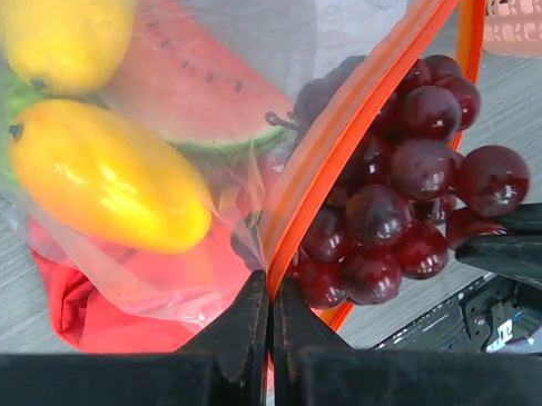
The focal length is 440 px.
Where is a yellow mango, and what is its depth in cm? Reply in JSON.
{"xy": [95, 169], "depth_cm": 21.5}
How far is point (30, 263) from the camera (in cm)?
32.5
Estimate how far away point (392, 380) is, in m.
0.03
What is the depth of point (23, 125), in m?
0.21
